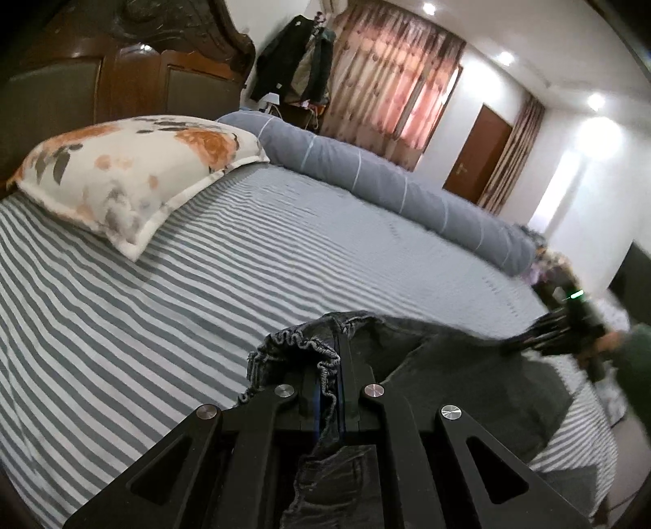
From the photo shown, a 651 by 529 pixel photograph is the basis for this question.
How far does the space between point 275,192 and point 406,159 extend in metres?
3.025

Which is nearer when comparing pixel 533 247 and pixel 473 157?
pixel 533 247

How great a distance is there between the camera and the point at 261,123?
2.465 ft

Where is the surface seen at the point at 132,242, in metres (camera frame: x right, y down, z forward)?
(-0.203, -0.034, 0.203)

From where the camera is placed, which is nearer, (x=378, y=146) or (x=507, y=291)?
(x=507, y=291)

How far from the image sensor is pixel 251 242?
36.3cm

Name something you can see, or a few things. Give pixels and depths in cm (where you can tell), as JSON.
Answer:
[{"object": "bed", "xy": [211, 261], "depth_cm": 29.5}, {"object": "pillow", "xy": [134, 180], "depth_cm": 21.5}, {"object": "pants", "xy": [456, 378]}, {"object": "bolster", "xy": [391, 187], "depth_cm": 83.4}]

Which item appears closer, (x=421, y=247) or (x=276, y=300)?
(x=276, y=300)

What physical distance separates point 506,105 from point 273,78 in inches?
132.42

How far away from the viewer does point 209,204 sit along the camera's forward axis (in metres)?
0.403

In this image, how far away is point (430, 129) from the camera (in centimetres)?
274.1

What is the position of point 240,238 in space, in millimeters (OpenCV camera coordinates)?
(-130, -55, 358)

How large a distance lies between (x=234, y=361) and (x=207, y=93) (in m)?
1.211

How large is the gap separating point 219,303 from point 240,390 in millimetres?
100

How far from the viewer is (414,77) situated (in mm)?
2363

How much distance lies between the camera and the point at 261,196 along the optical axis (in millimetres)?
516

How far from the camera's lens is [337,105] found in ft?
8.809

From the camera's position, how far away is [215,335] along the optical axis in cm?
21.6
